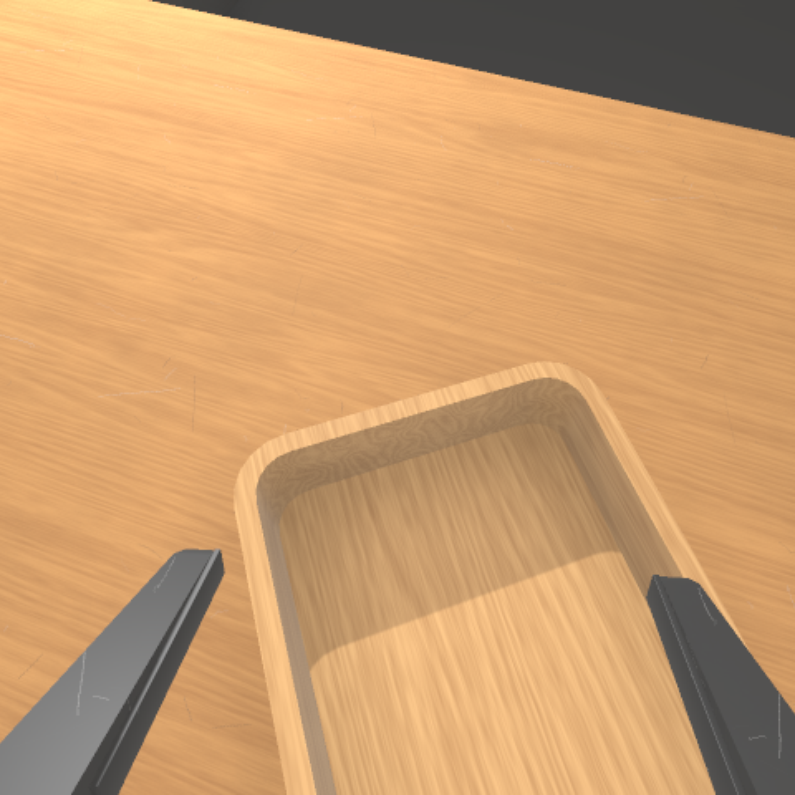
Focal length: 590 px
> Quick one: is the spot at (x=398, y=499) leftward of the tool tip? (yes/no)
Yes
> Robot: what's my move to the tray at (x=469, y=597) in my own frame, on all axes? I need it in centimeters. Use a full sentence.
To land the fingertips on the tray, translate the gripper 0.9 cm right, 8.6 cm down and 7.6 cm forward.
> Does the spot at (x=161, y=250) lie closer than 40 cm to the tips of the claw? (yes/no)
Yes
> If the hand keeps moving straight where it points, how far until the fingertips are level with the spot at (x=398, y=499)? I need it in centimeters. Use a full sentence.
Looking down the gripper's axis, the fingertips are behind the spot at (x=398, y=499) by 10.6 cm.
